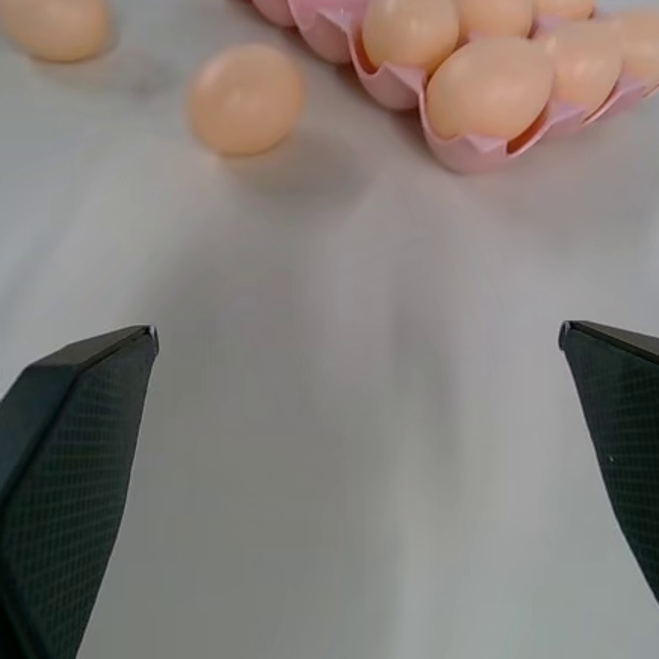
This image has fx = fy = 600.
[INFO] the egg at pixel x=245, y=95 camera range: 8.6 inches
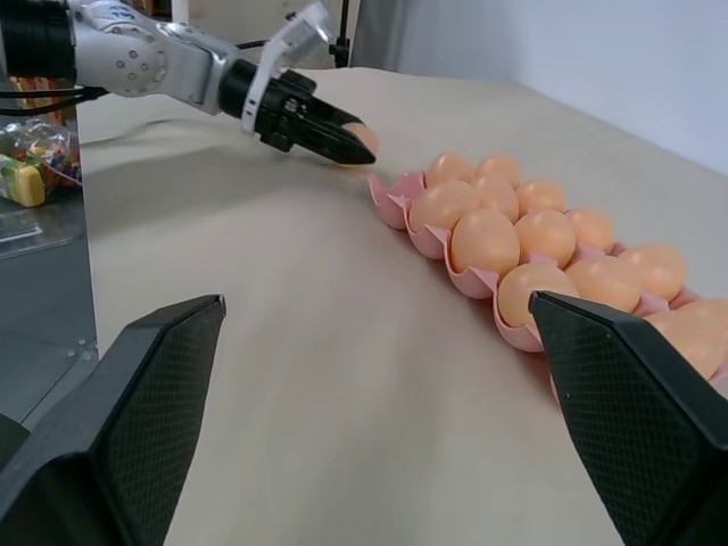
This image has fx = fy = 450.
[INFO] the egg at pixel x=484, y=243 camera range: 10.1 inches
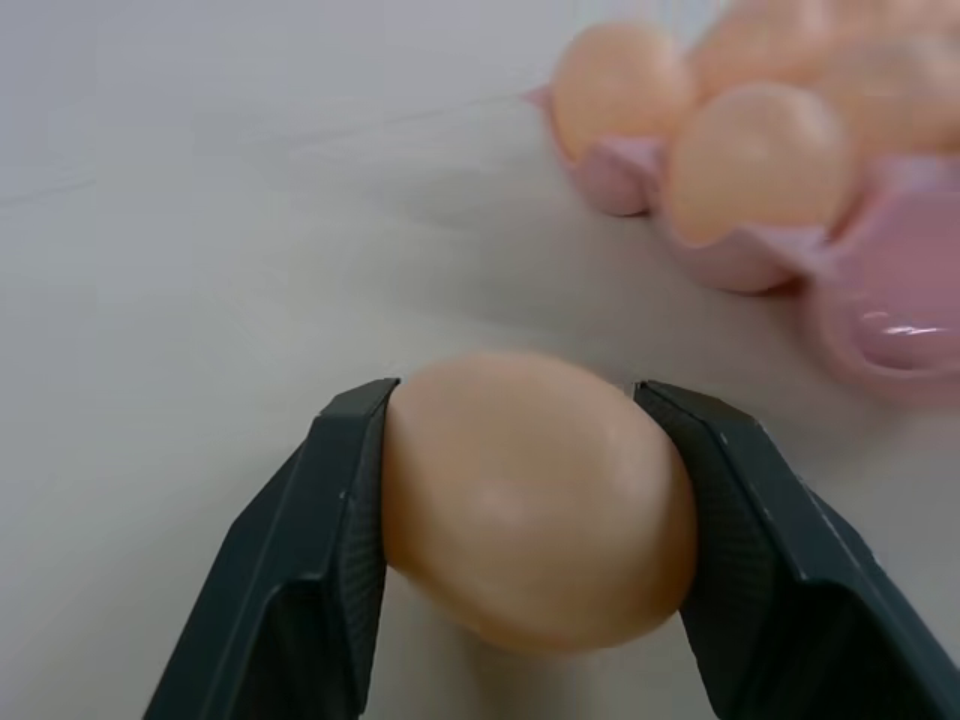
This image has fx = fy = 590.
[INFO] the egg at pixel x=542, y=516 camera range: 2.8 inches
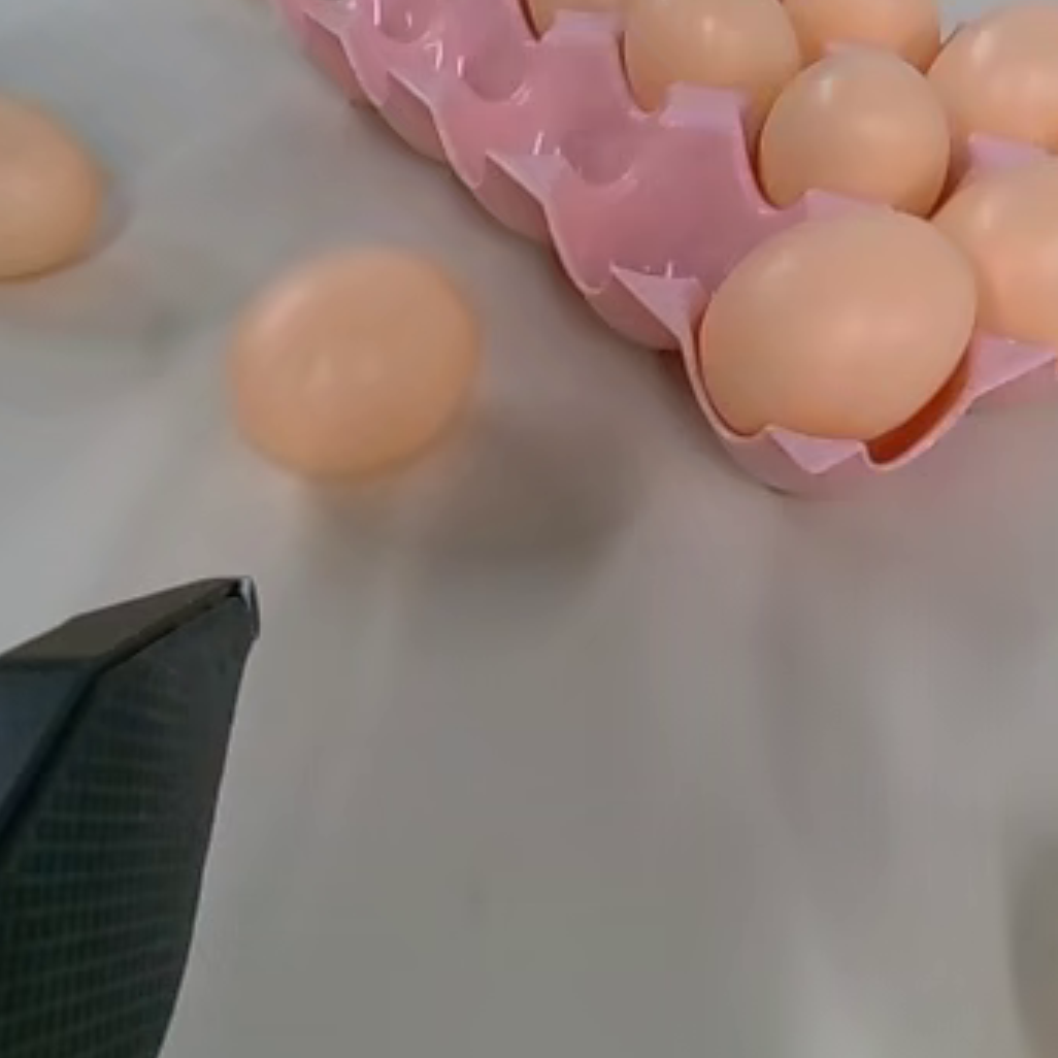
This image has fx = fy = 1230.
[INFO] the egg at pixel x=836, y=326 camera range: 8.0 inches
